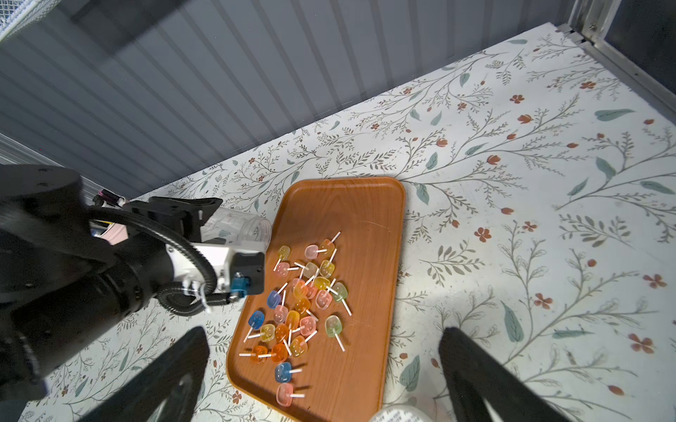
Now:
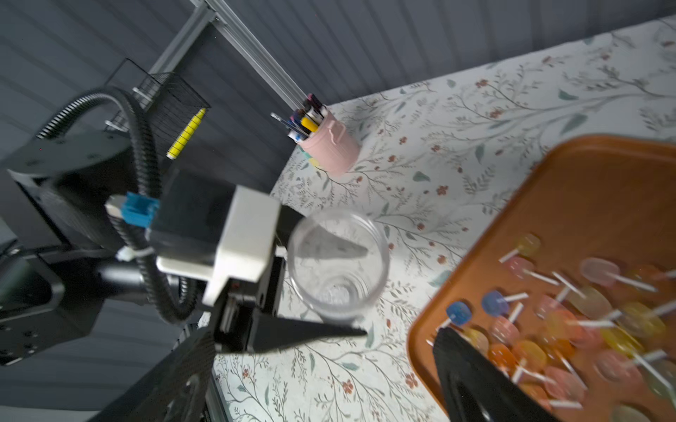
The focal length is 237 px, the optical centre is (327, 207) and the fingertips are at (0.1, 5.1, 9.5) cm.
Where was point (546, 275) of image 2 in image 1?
[293, 266]
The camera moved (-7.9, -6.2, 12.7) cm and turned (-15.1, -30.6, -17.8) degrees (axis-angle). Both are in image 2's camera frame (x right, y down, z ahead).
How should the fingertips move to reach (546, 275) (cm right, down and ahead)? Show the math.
In image 1: (293, 266)
Lens distortion: small
Without the rotation = (293, 266) rotated by (15.1, 30.6, 17.8) degrees = (415, 210)
Parallax in x = 415 - 546 = -131 px
Pixels from centre = 415 - 327 = 88 px
Depth = (focal length · move right - pixels from centre · move ahead) / parallax = (237 · (-7.9) - 88 · 12.7) / (-131) = (-1872.3 - 1117.6) / (-131) = -2989.9 / (-131) = 22.8 cm
Right of the camera ≈ 21.2 cm
Down from the camera ≈ 6.2 cm
Offset = (right, down, depth) - fingertips = (21.2, 6.2, 22.8) - (0.1, 5.1, 9.5) = (21.1, 1.1, 13.3) cm
Between the fingers? no
